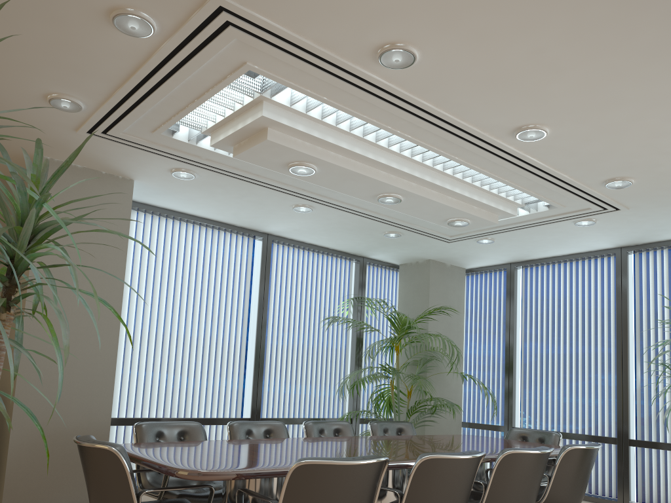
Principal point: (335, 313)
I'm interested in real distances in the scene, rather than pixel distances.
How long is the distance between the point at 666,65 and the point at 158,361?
5220mm

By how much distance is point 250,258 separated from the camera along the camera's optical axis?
7.11 metres

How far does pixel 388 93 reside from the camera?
356cm

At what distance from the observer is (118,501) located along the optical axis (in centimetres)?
313

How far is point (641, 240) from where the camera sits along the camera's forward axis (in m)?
6.61

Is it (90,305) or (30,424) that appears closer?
(30,424)

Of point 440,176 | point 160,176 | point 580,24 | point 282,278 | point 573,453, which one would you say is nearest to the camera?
point 580,24

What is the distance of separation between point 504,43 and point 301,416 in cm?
539

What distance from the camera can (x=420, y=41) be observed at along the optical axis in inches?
119

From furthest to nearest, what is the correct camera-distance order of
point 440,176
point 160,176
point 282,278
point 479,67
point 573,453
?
1. point 282,278
2. point 160,176
3. point 440,176
4. point 573,453
5. point 479,67

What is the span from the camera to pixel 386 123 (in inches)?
157

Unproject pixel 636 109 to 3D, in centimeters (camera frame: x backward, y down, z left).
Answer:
(-362, -127, -189)

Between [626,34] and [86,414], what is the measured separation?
4.79 m

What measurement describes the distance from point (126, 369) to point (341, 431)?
2.34m

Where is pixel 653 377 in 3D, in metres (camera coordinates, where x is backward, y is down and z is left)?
(-6.58, 0.74, -3.62)

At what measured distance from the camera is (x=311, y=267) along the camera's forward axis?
306 inches

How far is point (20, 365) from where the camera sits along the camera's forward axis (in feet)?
15.5

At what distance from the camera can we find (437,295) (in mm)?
8167

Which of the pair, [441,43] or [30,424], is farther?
[30,424]

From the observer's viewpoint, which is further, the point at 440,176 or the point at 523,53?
the point at 440,176

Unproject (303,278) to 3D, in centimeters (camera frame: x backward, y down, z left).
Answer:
(-760, -45, 42)

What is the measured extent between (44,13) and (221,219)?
3694 mm

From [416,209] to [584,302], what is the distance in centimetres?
330
